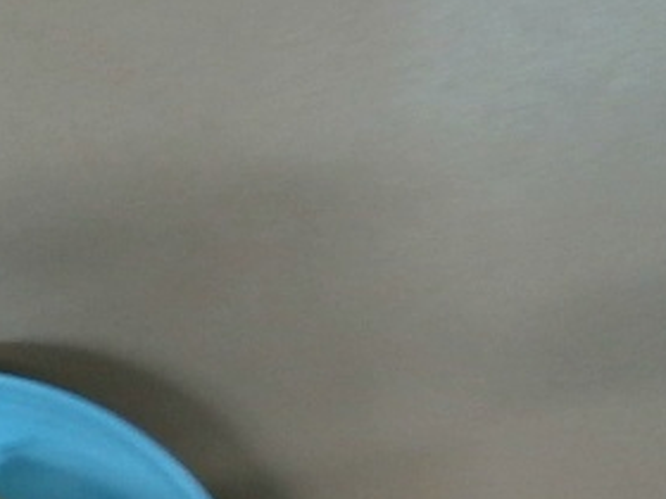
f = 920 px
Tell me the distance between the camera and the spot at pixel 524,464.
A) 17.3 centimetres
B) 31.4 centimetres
B
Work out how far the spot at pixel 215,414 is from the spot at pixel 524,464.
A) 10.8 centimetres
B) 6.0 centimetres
A
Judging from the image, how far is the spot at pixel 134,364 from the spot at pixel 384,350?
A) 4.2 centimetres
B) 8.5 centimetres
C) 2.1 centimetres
B
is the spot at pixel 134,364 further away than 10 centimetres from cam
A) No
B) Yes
B
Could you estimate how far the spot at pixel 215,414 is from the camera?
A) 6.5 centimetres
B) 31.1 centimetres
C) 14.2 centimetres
B
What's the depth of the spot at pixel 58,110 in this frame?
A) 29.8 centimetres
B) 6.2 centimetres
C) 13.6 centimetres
A
